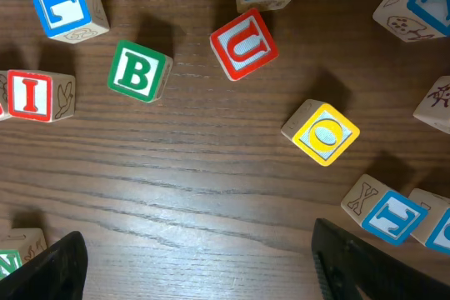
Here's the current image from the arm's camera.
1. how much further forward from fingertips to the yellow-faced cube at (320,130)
The fingertips would come level with the yellow-faced cube at (320,130) after a forward move of 8.0 cm.
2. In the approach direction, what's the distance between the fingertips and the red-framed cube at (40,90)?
The along-axis distance from the fingertips to the red-framed cube at (40,90) works out to 9.6 cm.
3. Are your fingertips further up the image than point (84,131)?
No.
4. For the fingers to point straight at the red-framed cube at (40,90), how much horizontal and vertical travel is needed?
To center the red-framed cube at (40,90) on the tool axis, the gripper moves 9.4 cm to the left and 3.5 cm up.
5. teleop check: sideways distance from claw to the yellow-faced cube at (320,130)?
Compared with the fingertips, the yellow-faced cube at (320,130) sits off to the side by 7.7 cm to the right.
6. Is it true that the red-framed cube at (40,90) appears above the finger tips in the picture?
Yes.
